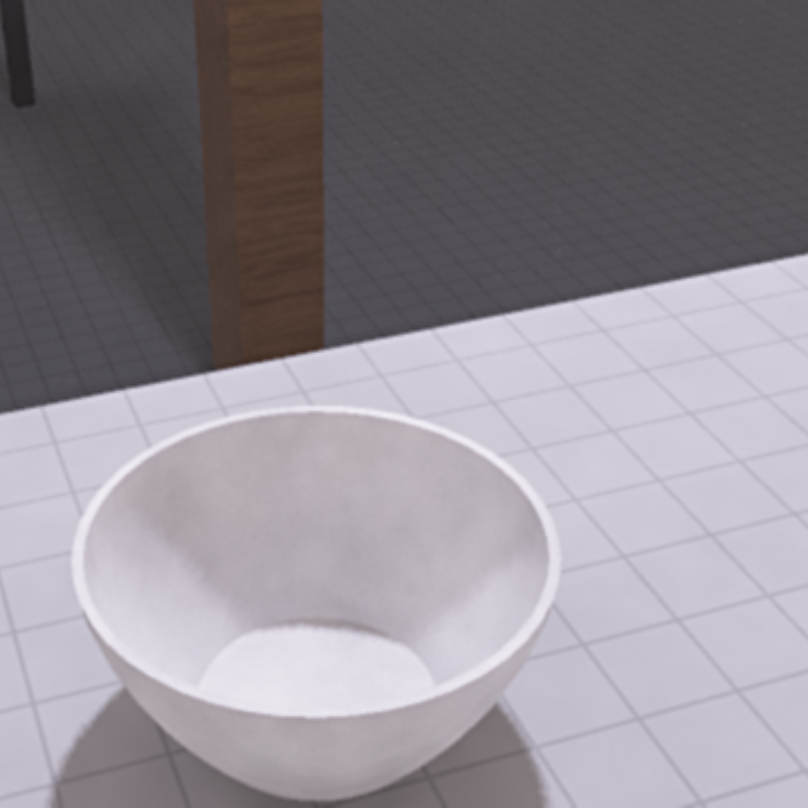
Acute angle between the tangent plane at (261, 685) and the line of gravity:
90 deg
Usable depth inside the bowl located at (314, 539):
6 cm
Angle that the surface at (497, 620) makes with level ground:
63 deg
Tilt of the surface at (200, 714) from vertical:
11 deg
